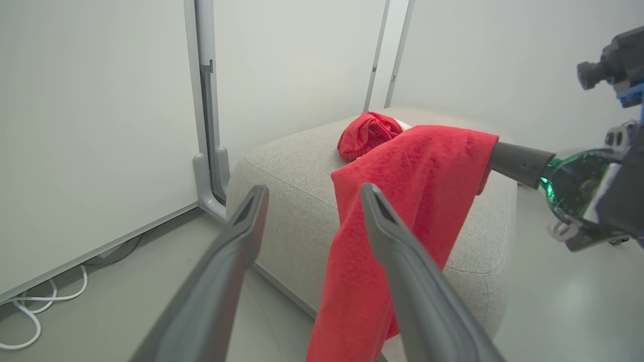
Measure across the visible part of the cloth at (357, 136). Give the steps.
Actual span ≈ 12.0 cm
Edges: (337, 148), (392, 118)
Span in the image = √((392 - 337)² + (148 - 118)²) = 63 px
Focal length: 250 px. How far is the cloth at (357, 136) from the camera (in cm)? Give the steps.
Distance = focal length · actual span / span in the image = 250 · 12.0 / 63 = 47.6 cm
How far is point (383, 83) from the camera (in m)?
1.397
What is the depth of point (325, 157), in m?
0.513
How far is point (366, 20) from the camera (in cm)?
116.7
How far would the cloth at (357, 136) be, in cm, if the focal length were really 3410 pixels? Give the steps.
Distance = focal length · actual span / span in the image = 3410 · 12.0 / 63 = 649.5 cm
